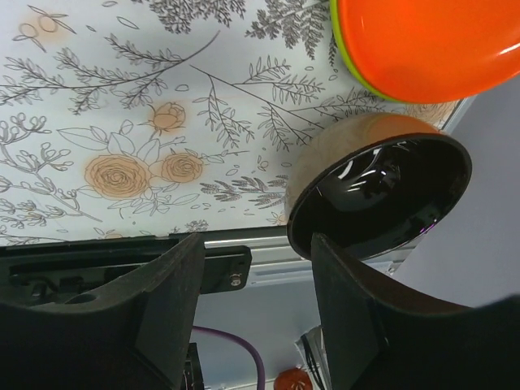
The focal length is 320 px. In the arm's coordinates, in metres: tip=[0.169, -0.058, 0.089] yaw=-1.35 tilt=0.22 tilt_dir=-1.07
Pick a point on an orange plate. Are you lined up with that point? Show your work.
Orange plate: pixel (419, 50)
Where the gripper would land: (231, 139)
Offset right in the image: about 0.105 m
Offset up in the image: about 0.051 m
Image right, in the arm's axes = (cos(yaw), sin(yaw)) = (cos(-1.35), sin(-1.35)) = (0.219, -0.976)
Image up, in the arm's axes = (-sin(yaw), cos(yaw)) = (0.976, 0.219)
Move = offset right * image right + offset up * image up = 0.105 * (0.219, -0.976) + 0.051 * (0.976, 0.219) = (0.073, -0.091) m
New position = tip + move = (0.169, -0.058) + (0.073, -0.091) = (0.242, -0.149) m
Length of the move = sqrt(0.073^2 + (-0.091)^2) = 0.117 m
Lined up (within 0.02 m)? 0.117 >= 0.02, so no
